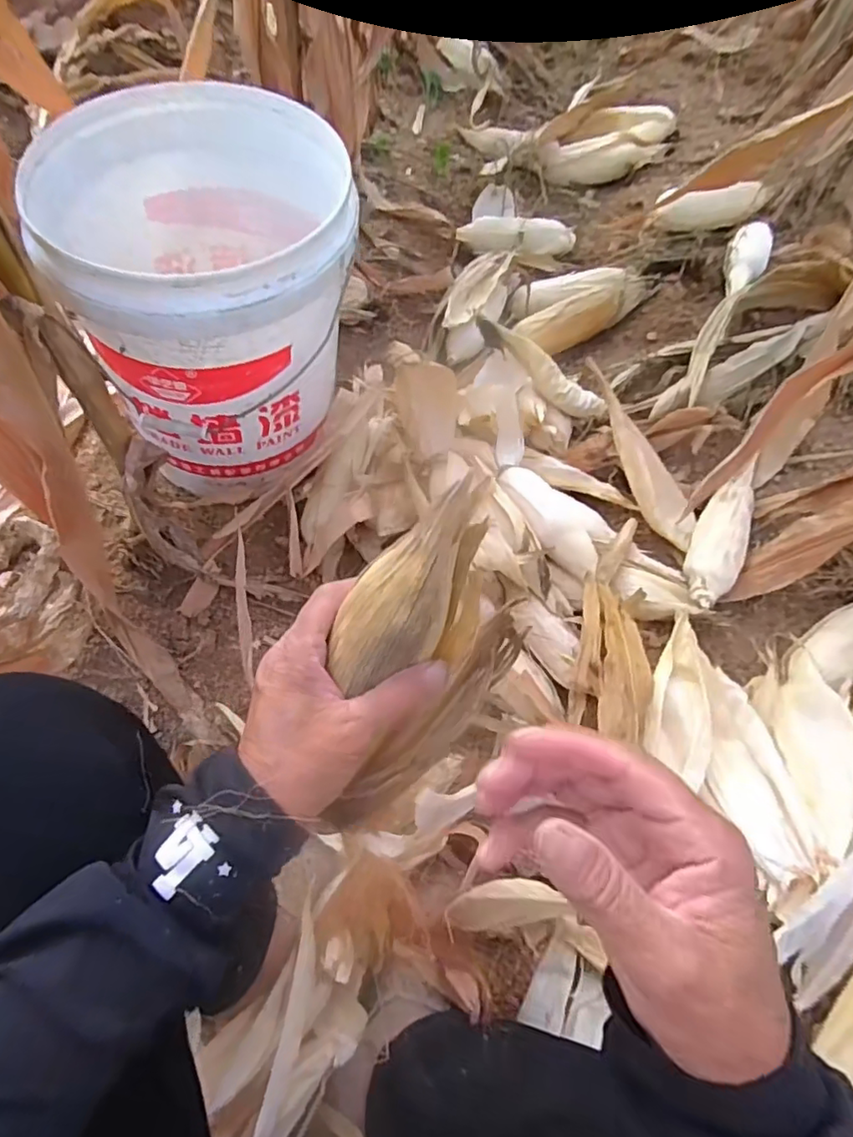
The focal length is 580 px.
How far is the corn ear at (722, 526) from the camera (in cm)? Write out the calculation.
Endpoints: (752, 461), (708, 609)
Physical size ≈ 18.7 cm
Size in the image = √((752 - 708)² + (609 - 461)²) = 154 px
Distance = focal length × physical size / size in the image = 580 × 18.7 / 154 = 70.4 cm
